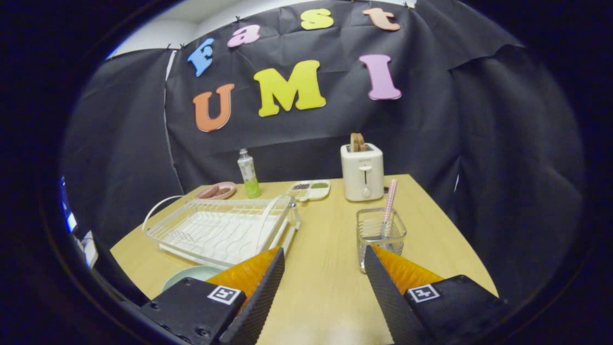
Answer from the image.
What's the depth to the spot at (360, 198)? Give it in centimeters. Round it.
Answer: 51
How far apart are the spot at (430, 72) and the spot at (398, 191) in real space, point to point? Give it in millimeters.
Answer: 754
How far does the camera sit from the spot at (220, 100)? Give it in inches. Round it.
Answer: 35
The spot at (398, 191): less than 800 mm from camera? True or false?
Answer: true
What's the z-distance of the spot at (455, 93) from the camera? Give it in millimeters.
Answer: 585
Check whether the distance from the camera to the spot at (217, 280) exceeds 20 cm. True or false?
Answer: false
